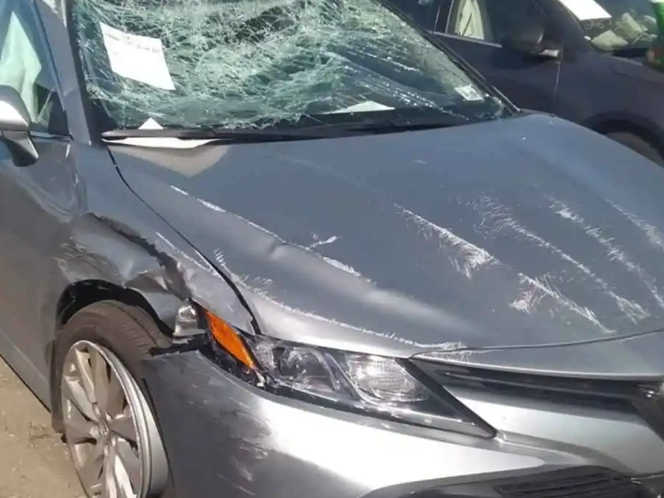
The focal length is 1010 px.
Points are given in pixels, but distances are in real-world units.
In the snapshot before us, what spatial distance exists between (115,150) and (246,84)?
2.00ft

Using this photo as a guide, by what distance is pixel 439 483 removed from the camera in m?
2.13

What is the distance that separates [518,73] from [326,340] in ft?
13.8

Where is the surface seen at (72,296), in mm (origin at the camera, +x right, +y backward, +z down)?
(-768, -2932, 140)

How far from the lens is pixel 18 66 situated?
3.44 m

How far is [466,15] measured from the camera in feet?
21.8

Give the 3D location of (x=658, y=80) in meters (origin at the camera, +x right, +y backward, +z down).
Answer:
(1.72, -5.58, -0.89)

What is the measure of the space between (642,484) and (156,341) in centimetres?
120

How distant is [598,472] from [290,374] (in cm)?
70

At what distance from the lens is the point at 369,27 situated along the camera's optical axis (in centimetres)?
391

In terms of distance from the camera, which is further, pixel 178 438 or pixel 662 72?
pixel 662 72

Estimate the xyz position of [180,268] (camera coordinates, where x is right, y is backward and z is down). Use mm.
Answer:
(-378, -2483, 47)

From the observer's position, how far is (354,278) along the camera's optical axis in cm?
237

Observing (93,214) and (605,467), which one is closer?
(605,467)

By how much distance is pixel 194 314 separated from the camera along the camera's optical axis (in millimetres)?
2420

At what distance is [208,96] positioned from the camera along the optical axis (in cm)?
324

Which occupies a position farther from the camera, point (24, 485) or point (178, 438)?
point (24, 485)

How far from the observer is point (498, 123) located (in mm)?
3494

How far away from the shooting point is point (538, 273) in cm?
249

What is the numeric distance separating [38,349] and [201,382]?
104 centimetres

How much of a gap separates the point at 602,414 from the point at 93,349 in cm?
138

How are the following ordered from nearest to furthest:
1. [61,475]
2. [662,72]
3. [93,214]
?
[93,214]
[61,475]
[662,72]

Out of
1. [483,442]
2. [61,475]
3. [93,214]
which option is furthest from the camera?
[61,475]
